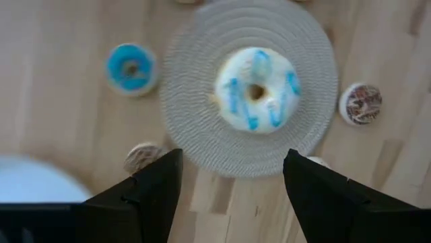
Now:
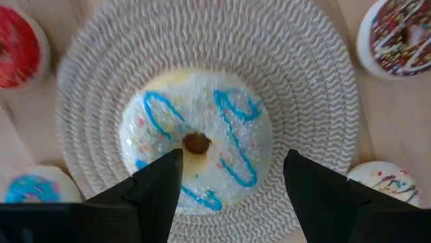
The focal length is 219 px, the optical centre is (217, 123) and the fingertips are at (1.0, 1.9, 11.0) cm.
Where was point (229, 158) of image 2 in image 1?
[274, 106]
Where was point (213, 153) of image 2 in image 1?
[269, 99]
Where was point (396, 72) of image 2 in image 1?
[353, 117]
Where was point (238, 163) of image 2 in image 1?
[277, 110]
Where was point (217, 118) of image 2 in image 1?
[282, 83]
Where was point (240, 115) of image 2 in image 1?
[292, 88]
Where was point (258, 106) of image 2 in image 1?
[299, 90]
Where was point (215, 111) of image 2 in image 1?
[284, 79]
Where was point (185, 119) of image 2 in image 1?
[270, 73]
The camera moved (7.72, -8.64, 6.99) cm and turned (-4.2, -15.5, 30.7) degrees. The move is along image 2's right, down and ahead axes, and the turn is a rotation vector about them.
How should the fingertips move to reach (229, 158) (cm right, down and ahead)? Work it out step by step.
In image 1: (274, 106)
Lens distortion: small
Without the rotation = (274, 106) rotated by (4.2, 15.5, -30.7) degrees = (318, 41)
Disparity in y = 41 − 158 = -117 px
Pixels from centre = 41 − 123 = -82 px
Depth = (focal length × move down − pixels from centre × move ahead) ÷ disparity = (219 × (-8.64) − (-82) × 6.99) ÷ (-117) = (-1892.16 − (-573.18)) ÷ (-117) = -1318.98 ÷ (-117) = 11.3 cm
Right of the camera = (x − centre x) × depth ÷ focal length = (229 − 217) × 11.3 ÷ 219 = 0.6 cm
Down from the camera = (y − centre y) × depth ÷ focal length = (158 − 123) × 11.3 ÷ 219 = 1.8 cm
From the fingertips = (right, down, depth) − fingertips = (0.6, 1.8, 11.3) − (1.0, 1.9, 11.0) = (-0.4, -0.1, 0.3) cm
Is that point where the fingertips would close? yes
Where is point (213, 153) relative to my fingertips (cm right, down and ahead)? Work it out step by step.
In image 1: (269, 99)
Lens distortion: small
Without the rotation = (269, 99) rotated by (4.2, 15.5, -30.7) degrees = (309, 37)
Disparity in y = 37 − 153 = -116 px
Pixels from centre = 37 − 123 = -86 px
Depth = (focal length × move down − pixels from centre × move ahead) ÷ disparity = (219 × (-8.64) − (-86) × 6.99) ÷ (-116) = (-1892.16 − (-601.14)) ÷ (-116) = -1291.02 ÷ (-116) = 11.1 cm
Right of the camera = (x − centre x) × depth ÷ focal length = (213 − 217) × 11.1 ÷ 219 = -0.2 cm
Down from the camera = (y − centre y) × depth ÷ focal length = (153 − 123) × 11.1 ÷ 219 = 1.5 cm
From the fingertips = (right, down, depth) − fingertips = (-0.2, 1.5, 11.1) − (1.0, 1.9, 11.0) = (-1.2, -0.4, 0.1) cm
Is that point where the fingertips would close? yes
